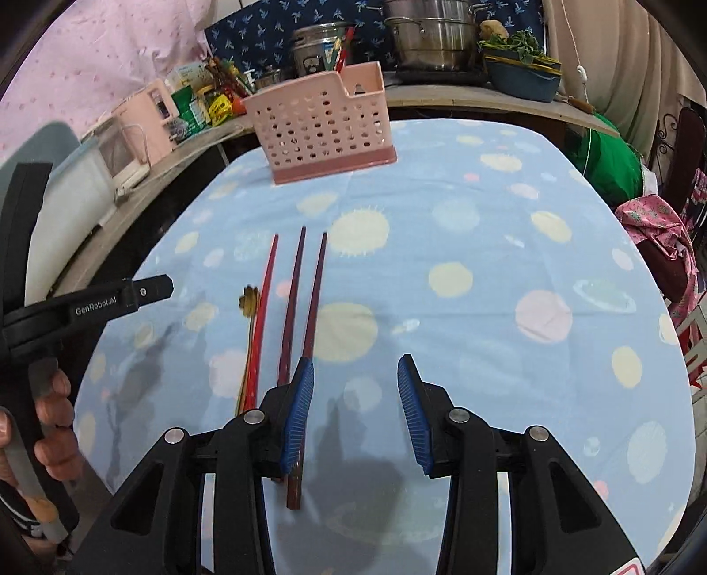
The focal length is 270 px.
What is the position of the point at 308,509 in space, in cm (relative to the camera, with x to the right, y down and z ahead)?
(-2.7, 12.3, 12.2)

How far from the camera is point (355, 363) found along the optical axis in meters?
0.177

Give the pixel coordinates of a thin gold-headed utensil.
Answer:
(248, 304)

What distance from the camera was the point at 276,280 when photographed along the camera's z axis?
0.240 meters

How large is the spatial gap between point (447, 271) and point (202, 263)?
26.8 centimetres

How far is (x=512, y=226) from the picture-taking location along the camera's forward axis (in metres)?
0.220

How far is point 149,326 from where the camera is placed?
244 millimetres

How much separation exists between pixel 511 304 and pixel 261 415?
175 millimetres

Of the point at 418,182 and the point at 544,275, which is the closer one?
the point at 544,275

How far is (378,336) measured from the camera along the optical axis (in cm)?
18.6

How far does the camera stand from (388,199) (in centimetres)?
28.1

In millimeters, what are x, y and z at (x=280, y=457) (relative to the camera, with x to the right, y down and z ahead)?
(-21, 45, 66)

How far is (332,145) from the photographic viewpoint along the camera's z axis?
0.321 metres

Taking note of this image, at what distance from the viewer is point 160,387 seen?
0.193 meters

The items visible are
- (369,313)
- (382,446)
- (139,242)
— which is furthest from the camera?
(139,242)

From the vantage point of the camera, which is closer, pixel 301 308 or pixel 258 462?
pixel 258 462

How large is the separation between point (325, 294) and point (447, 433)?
0.528ft

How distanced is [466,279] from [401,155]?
243mm
